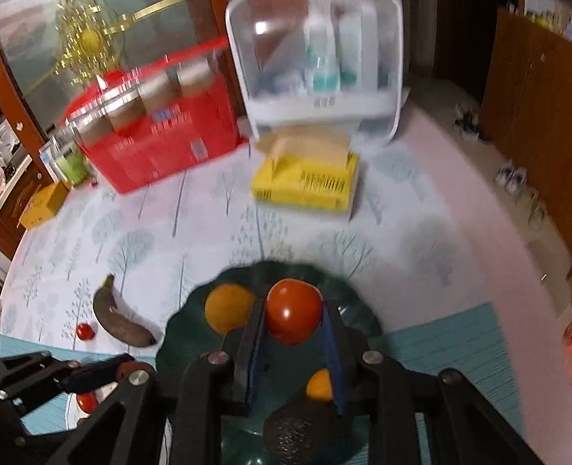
Relative to the camera, the red tomato at pixel (294, 313) sits at a depth of ten centimetres.
The estimated depth of the point at (272, 137) from the camera is thirty centimetres.
The camera is separated from the point at (326, 285) by twenty-six centimetres.
